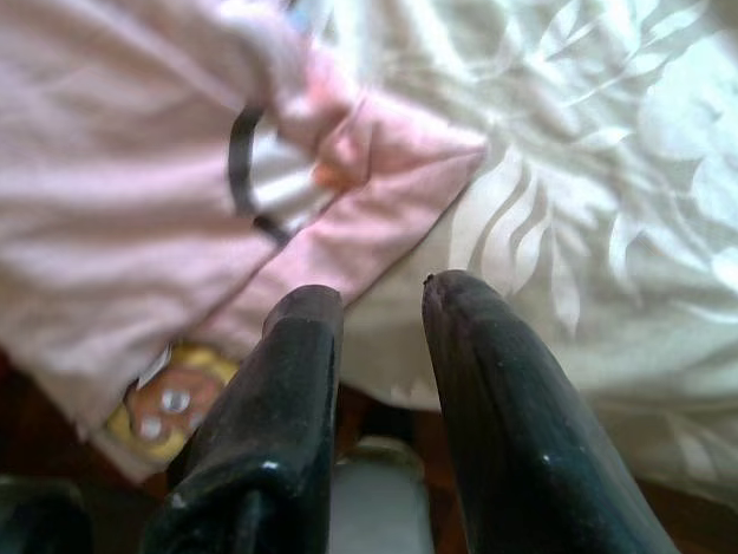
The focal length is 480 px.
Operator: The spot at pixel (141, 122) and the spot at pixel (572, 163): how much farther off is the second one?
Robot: About 57 mm.
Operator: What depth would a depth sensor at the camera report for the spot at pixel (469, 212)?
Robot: About 274 mm.
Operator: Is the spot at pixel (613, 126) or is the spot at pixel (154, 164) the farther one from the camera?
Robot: The spot at pixel (613, 126).
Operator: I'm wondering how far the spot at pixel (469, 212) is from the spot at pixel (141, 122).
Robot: About 177 mm.
